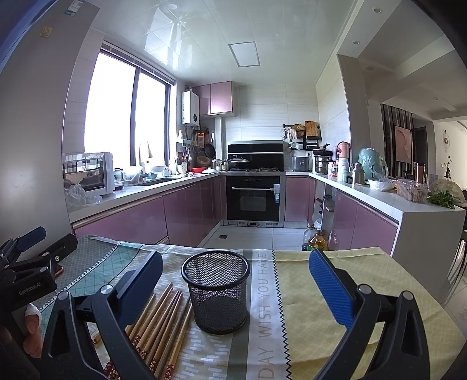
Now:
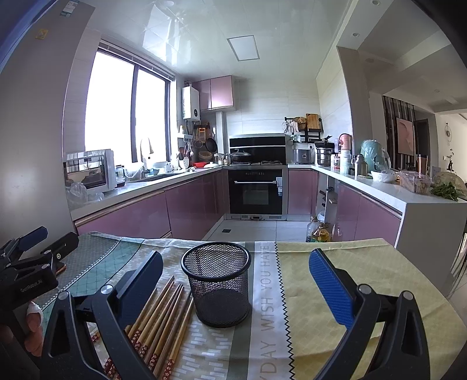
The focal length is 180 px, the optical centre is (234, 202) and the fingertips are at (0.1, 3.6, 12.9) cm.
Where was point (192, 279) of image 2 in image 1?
[191, 286]
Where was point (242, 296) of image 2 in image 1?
[240, 304]
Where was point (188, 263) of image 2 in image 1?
[188, 271]
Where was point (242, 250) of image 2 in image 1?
[241, 259]
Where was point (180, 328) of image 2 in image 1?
[179, 334]
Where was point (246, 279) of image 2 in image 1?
[244, 288]
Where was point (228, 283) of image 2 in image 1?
[228, 291]
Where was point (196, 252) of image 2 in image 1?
[196, 260]
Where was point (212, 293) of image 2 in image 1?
[211, 300]
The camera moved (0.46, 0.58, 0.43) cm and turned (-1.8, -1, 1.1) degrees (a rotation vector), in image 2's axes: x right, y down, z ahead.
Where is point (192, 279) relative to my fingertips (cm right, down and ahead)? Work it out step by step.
Match in image 1: (191, 286)
Lens distortion: too large to triangulate
Estimated depth ≈ 19.1 cm
Right of the camera ≈ -4.9 cm
Down from the camera ≈ 8.9 cm
Offset = (right, down, depth) - fingertips = (-4.9, 8.9, 19.1) - (0.1, 3.6, 12.9) = (-5.0, 5.3, 6.2) cm
Would closing now pinch that exact spot? no
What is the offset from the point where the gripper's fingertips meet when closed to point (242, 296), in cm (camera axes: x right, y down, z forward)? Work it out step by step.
Match in image 1: (240, 304)
Lens distortion: too large to triangulate
Estimated depth ≈ 21.0 cm
Right of the camera ≈ 0.9 cm
Down from the camera ≈ 12.2 cm
Offset = (right, down, depth) - fingertips = (0.9, 12.2, 21.0) - (0.1, 3.6, 12.9) = (0.8, 8.6, 8.1) cm
Would closing now pinch that exact spot? no
